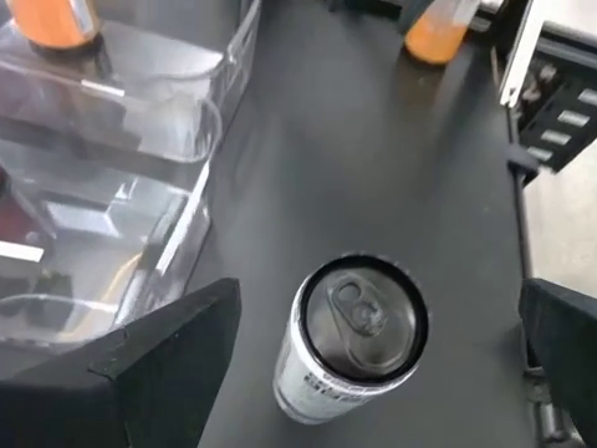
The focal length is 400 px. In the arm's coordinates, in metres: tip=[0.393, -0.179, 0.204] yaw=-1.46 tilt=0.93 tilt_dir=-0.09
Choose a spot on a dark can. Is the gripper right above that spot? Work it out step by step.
Dark can: pixel (358, 322)
Going straight down, the gripper lands at: (337, 351)
Offset right in the picture ~ 0.008 m
Offset up in the picture ~ 0.012 m
Picture right, in the arm's axes = (cos(yaw), sin(yaw)) = (cos(-1.46), sin(-1.46)) = (0.111, -0.994)
Picture up, in the arm's axes = (-sin(yaw), cos(yaw)) = (0.994, 0.111)
Move = offset right * picture right + offset up * picture up = 0.008 * (0.111, -0.994) + 0.012 * (0.994, 0.111) = (0.013, -0.007) m
Goal = tip + move = (0.393, -0.179) + (0.013, -0.007) = (0.406, -0.186) m
Length of the move = sqrt(0.013**2 + (-0.007)**2) = 0.015 m
Lined up (within 0.02 m)? 0.015 < 0.02, so yes
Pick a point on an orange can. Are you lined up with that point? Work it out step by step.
Orange can: pixel (57, 23)
Going straight down, the gripper lands at: (337, 351)
Offset right in the picture ~ -0.235 m
Offset up in the picture ~ 0.304 m
Picture right, in the arm's axes = (cos(yaw), sin(yaw)) = (cos(-1.46), sin(-1.46)) = (0.111, -0.994)
Picture up, in the arm's axes = (-sin(yaw), cos(yaw)) = (0.994, 0.111)
Move = offset right * picture right + offset up * picture up = -0.235 * (0.111, -0.994) + 0.304 * (0.994, 0.111) = (0.276, 0.267) m
Goal = tip + move = (0.393, -0.179) + (0.276, 0.267) = (0.669, 0.088) m
Length of the move = sqrt(0.276**2 + 0.267**2) = 0.384 m
Lined up (within 0.02 m)? 0.384 >= 0.02, so no
